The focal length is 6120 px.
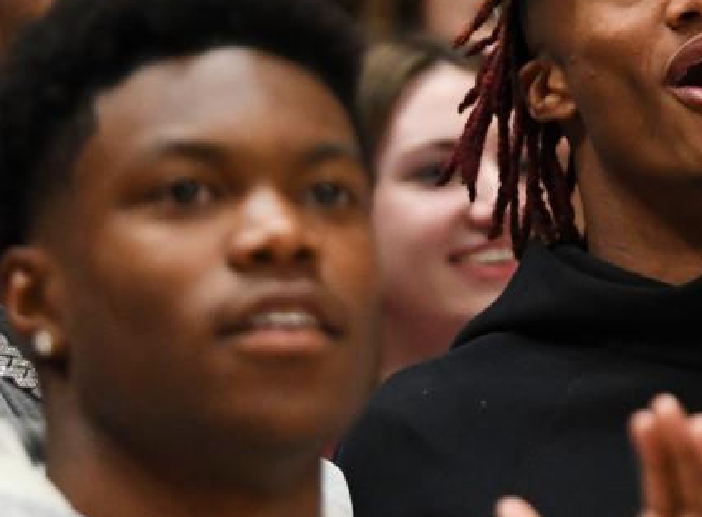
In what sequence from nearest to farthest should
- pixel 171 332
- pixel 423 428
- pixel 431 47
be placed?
pixel 171 332
pixel 423 428
pixel 431 47

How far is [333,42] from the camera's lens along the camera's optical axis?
5786 mm

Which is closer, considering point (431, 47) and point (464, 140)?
point (464, 140)

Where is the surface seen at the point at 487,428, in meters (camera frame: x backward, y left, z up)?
(-7.15, -0.16, -0.20)

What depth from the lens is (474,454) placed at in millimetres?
7093

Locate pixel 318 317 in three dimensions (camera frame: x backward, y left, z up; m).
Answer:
(-5.43, 0.03, -0.05)

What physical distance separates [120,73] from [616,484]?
63.1 inches

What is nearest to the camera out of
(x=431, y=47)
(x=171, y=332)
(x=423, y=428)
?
(x=171, y=332)

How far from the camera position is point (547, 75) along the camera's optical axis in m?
7.65

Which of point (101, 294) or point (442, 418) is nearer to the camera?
point (101, 294)

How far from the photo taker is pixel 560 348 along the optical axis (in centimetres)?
740

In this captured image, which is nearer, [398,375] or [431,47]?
[398,375]

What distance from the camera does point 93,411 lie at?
5.53m

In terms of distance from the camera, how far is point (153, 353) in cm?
540

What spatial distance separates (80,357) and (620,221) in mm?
2091

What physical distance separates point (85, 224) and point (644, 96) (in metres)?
1.93

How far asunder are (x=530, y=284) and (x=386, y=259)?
2838 millimetres

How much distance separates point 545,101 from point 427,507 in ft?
2.63

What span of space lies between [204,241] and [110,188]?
146 millimetres

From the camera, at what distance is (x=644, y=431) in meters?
5.67

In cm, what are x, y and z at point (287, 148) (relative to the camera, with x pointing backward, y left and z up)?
(-550, 6, 10)

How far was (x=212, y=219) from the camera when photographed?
5.41m

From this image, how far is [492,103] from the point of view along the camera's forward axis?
7.77m
